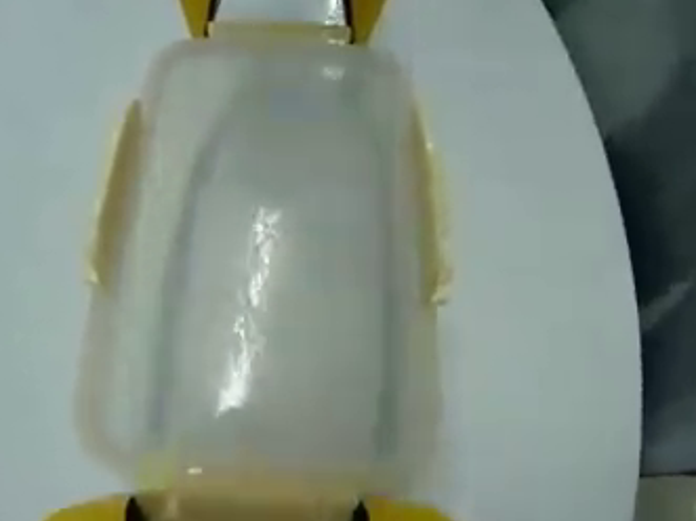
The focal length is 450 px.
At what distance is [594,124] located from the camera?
280 millimetres

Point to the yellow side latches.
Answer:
(114, 196)

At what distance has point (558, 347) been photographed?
210 mm

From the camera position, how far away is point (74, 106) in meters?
0.248

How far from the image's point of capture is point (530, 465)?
0.185 m

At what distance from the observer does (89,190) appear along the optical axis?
0.221 meters

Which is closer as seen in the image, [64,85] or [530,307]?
[530,307]

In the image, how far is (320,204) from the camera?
0.182 meters

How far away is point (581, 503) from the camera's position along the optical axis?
178 mm

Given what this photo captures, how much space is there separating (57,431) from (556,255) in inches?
10.73

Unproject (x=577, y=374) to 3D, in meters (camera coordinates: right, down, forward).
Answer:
(0.122, 0.055, 0.205)

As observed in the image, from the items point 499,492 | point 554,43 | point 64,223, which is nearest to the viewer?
point 499,492

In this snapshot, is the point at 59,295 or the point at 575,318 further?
the point at 575,318

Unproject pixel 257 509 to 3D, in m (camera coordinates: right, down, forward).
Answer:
(-0.021, 0.065, 0.103)

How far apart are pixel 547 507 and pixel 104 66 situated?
1.259ft

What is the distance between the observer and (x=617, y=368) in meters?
0.208

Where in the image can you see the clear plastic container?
(257,269)

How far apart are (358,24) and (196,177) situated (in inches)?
3.87

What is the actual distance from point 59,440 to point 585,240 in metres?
0.300
